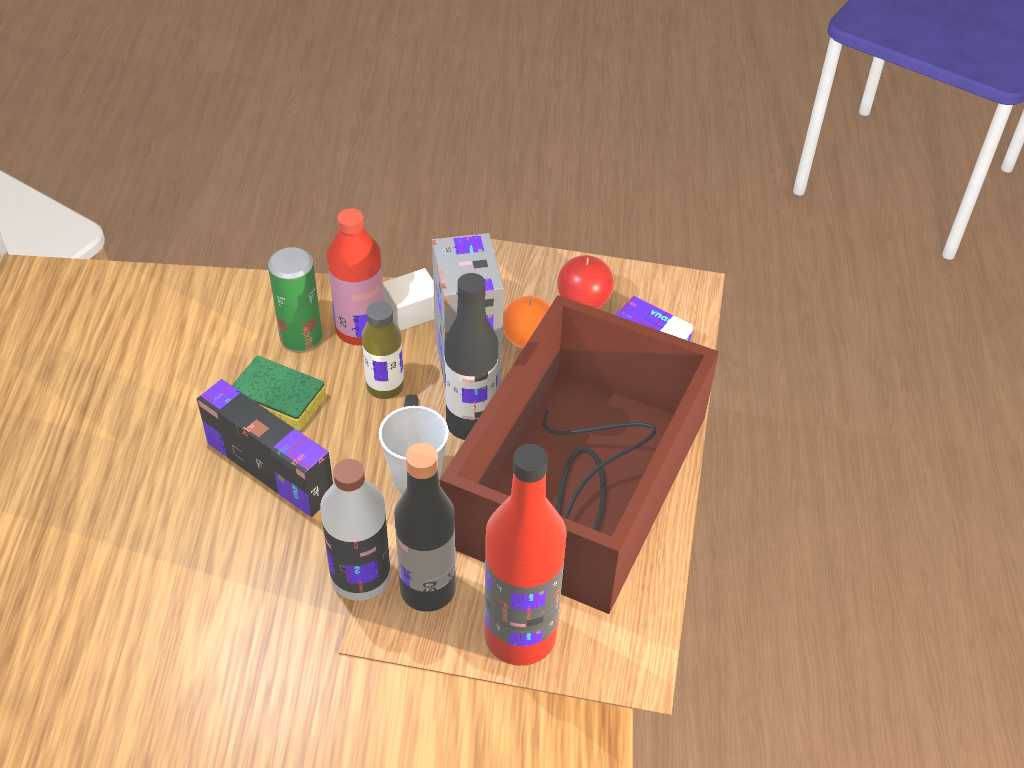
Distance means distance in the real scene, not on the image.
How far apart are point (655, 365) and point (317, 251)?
5.186ft

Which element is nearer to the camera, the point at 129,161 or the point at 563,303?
the point at 563,303

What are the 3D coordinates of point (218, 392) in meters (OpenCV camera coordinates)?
(-0.330, 0.010, 1.464)

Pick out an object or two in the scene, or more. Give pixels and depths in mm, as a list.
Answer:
- bottle (382,352): 1509 mm

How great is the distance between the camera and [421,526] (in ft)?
4.155

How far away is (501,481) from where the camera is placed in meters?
1.488

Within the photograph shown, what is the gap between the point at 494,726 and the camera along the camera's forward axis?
1.296 meters

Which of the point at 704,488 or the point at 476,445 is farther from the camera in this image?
the point at 704,488

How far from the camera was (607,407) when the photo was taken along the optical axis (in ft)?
5.133

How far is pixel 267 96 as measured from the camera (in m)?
3.315

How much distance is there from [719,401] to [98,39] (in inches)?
77.21

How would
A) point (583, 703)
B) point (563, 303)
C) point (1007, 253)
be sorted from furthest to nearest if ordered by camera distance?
point (1007, 253)
point (563, 303)
point (583, 703)

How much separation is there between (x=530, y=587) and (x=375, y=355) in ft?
1.332

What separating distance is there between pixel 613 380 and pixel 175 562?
548 millimetres

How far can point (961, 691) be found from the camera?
2261 mm

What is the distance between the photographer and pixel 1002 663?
229.9cm

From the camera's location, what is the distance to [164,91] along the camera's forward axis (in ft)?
10.888

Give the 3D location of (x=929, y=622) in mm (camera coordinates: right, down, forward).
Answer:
(755, 431, 2350)
